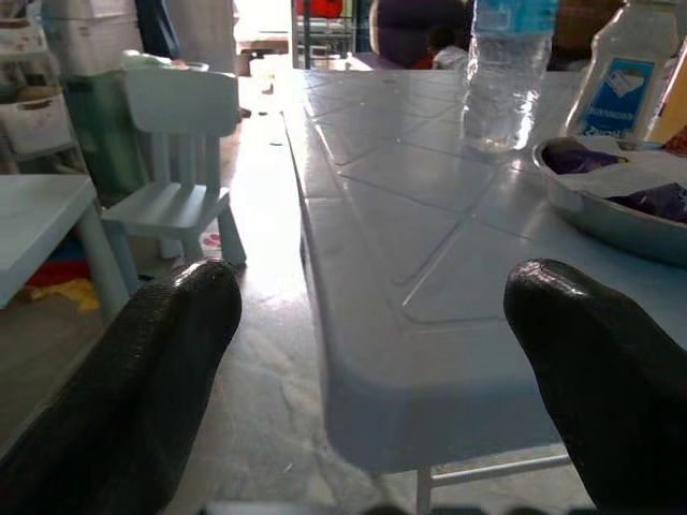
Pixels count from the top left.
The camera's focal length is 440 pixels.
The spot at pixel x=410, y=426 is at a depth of 5.9 in.
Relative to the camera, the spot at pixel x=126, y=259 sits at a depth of 50.0 in.
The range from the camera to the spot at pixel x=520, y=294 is 3.8 in.
